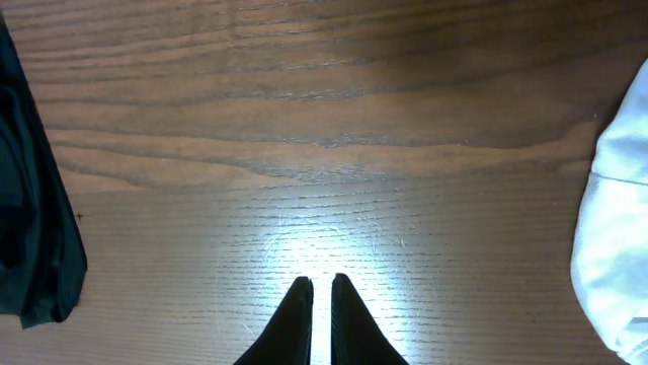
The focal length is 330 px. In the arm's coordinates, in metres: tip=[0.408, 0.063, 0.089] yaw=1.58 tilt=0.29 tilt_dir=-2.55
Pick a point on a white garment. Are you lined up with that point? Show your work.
White garment: at (611, 241)
Where the gripper would land: (350, 209)
Error right in the image ~ 0.130 m
Error up in the image ~ -0.007 m
Image right, in the arm's axes = (cos(yaw), sin(yaw)) = (cos(1.58), sin(1.58)) = (-0.009, 1.000)
Image up, in the arm's axes = (-sin(yaw), cos(yaw)) = (-1.000, -0.009)
Move = error right * image right + error up * image up = 0.130 * (-0.009, 1.000) + (-0.007) * (-1.000, -0.009) = (0.006, 0.130) m
New position = tip + move = (0.408, 0.063) + (0.006, 0.130) = (0.414, 0.193) m
Length of the move = sqrt(0.006**2 + 0.130**2) = 0.130 m
Lined up (within 0.02 m)? 0.130 >= 0.02, so no
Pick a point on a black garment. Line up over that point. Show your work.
Black garment: at (44, 265)
Where the gripper would land: (350, 209)
Error right in the image ~ -0.221 m
Error up in the image ~ -0.053 m
Image right, in the arm's axes = (cos(yaw), sin(yaw)) = (cos(1.58), sin(1.58)) = (-0.009, 1.000)
Image up, in the arm's axes = (-sin(yaw), cos(yaw)) = (-1.000, -0.009)
Move = error right * image right + error up * image up = -0.221 * (-0.009, 1.000) + (-0.053) * (-1.000, -0.009) = (0.055, -0.221) m
New position = tip + move = (0.408, 0.063) + (0.055, -0.221) = (0.463, -0.158) m
Length of the move = sqrt(0.055**2 + (-0.221)**2) = 0.228 m
Lined up to begin with (within 0.02 m)? 0.228 >= 0.02, so no
